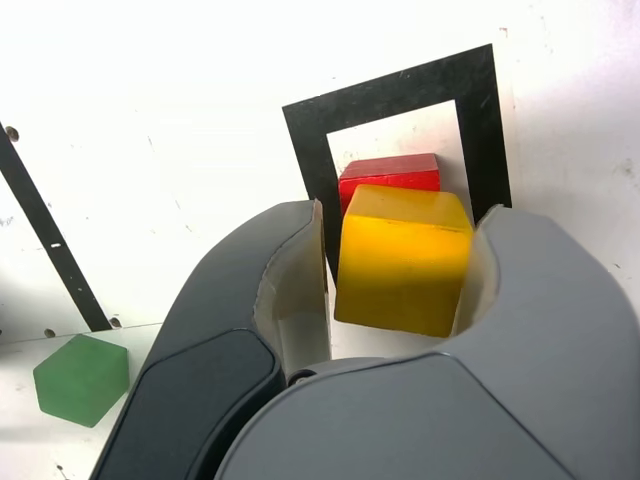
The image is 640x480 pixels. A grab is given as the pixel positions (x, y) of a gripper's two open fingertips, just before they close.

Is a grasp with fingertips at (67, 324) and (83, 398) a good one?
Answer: Yes

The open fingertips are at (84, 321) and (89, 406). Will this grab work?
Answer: Yes

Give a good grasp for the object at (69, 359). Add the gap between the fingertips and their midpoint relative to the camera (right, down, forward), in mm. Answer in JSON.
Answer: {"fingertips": [[56, 328], [126, 410]], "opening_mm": 80, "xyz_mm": [-164, 95, 283]}

